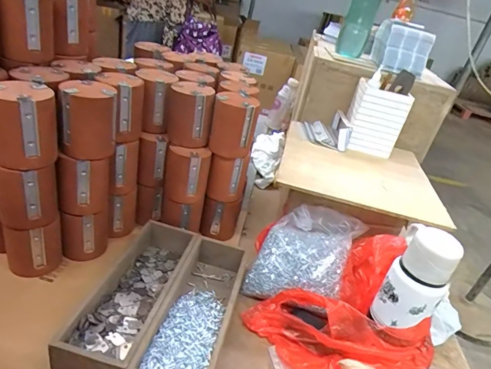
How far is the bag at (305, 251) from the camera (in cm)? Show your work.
Edges: (309, 205), (263, 299)
True size: about 18.9 cm
Size in pixels = sqrt((309 - 263)^2 + (299 - 205)^2) = 105 px
Focal length: about 360 px
Distance from the camera = focal length * true size / size in pixels = 360 * 18.9 / 105 = 64.8 cm
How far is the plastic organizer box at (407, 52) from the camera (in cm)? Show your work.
Edges: (374, 39), (429, 54)
True size: about 13.8 cm
Size in pixels = sqrt((429 - 374)^2 + (54 - 39)^2) = 57 px
Distance from the camera = focal length * true size / size in pixels = 360 * 13.8 / 57 = 87.2 cm
